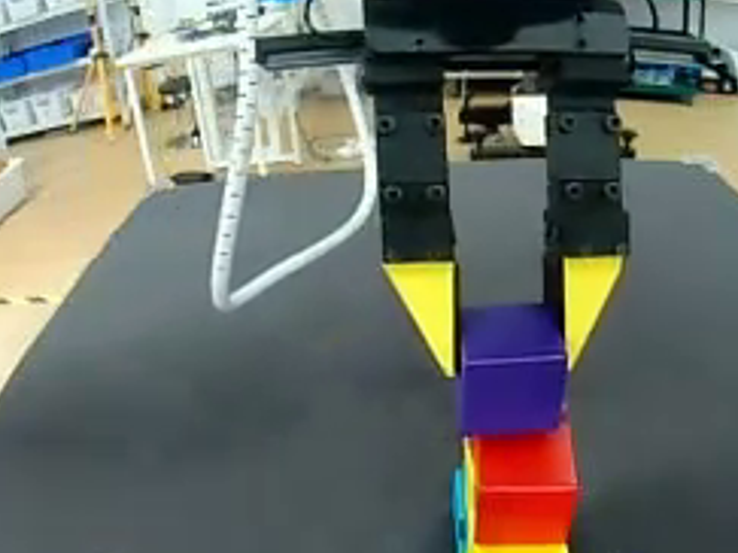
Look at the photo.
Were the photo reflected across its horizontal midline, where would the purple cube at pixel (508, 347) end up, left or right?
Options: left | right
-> right
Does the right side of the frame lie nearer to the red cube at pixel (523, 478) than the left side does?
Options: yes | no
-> yes
